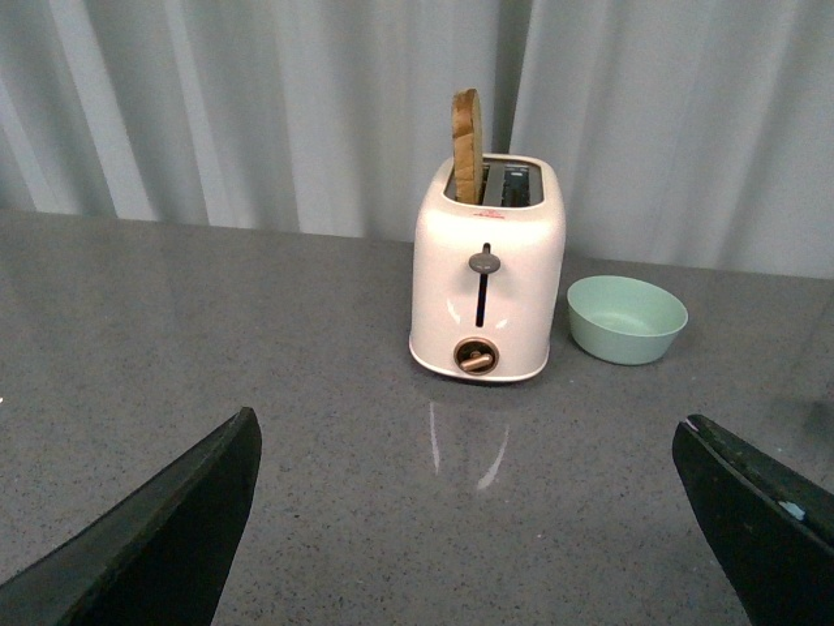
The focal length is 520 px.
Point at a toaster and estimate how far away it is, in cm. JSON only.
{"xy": [488, 257], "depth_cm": 39.2}
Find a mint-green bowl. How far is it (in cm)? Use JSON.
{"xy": [627, 320], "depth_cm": 58.5}
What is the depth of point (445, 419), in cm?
45.0
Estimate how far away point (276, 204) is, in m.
0.802
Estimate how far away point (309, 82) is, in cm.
66.5
